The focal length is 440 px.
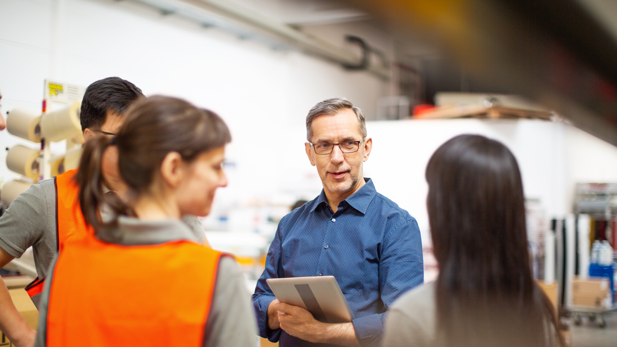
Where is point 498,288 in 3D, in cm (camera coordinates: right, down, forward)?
(28, 17, 63)

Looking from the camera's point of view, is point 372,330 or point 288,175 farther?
point 288,175

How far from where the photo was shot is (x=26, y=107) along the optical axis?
3.65m

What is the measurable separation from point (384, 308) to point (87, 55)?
400 cm

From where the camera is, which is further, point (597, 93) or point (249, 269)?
point (249, 269)

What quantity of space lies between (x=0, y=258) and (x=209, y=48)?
15.4ft

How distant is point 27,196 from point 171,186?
75 cm

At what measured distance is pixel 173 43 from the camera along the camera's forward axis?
513 centimetres

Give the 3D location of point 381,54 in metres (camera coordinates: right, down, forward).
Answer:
(0.06, -0.09, 0.33)

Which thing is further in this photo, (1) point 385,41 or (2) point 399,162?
(2) point 399,162

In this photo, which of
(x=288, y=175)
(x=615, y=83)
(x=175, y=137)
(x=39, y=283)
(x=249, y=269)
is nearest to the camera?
(x=615, y=83)

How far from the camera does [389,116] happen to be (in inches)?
261

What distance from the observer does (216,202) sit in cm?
573

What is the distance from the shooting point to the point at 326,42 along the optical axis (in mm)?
5102

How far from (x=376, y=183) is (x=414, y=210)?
623 mm

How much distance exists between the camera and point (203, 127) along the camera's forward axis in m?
0.74

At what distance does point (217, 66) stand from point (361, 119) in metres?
4.38

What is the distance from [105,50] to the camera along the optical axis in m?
4.40

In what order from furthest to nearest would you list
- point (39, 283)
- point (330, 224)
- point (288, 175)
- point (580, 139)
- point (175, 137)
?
point (288, 175) > point (330, 224) > point (39, 283) > point (175, 137) > point (580, 139)

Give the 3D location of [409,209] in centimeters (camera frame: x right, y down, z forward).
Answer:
(112, 40, 484)

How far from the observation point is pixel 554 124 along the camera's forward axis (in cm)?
34

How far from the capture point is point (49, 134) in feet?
7.91

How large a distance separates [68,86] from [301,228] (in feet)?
6.79
